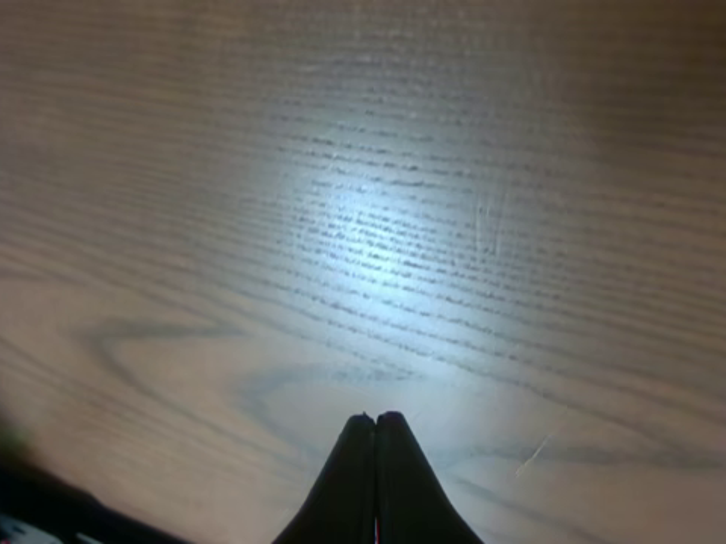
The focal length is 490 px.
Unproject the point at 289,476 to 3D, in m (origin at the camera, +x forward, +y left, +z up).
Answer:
(0.258, 0.038, -0.108)

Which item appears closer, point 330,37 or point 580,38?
point 580,38

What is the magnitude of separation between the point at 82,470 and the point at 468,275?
0.315 meters

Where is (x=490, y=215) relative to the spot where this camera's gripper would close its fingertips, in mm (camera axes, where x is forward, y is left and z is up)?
(60, -40, 52)

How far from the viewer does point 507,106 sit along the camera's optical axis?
139mm

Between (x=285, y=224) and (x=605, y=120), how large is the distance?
111 mm

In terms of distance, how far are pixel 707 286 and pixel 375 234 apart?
0.104 meters

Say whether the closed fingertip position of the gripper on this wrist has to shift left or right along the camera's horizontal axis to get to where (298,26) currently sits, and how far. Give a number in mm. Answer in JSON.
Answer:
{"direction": "left", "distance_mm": 21}

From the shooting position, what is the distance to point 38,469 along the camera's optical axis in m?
0.363

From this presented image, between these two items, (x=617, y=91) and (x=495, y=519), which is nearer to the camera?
(x=617, y=91)

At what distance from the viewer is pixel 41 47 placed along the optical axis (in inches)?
7.33

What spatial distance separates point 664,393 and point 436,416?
0.084 metres

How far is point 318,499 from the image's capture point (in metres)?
0.063

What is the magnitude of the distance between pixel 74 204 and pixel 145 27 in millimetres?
92

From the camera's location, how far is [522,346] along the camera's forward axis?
17.4 centimetres

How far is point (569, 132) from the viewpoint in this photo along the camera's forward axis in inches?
5.40

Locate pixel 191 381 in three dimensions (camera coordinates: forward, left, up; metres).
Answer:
(0.249, 0.087, -0.056)

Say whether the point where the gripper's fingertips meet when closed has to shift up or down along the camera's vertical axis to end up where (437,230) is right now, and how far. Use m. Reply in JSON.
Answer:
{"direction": "up", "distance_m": 0.048}

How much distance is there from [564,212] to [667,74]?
4.4 cm

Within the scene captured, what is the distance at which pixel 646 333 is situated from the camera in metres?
0.156

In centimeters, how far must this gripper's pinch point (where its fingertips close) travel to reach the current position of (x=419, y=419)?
11.8

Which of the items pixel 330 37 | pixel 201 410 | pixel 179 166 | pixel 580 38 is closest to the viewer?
pixel 580 38

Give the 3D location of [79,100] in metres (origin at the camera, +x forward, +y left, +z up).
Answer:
(0.191, 0.111, 0.067)

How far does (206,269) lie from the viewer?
209mm

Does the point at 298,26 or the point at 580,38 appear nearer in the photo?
the point at 580,38

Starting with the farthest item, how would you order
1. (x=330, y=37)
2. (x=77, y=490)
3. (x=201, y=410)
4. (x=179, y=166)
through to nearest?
(x=77, y=490), (x=201, y=410), (x=179, y=166), (x=330, y=37)

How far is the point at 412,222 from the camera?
6.57 inches
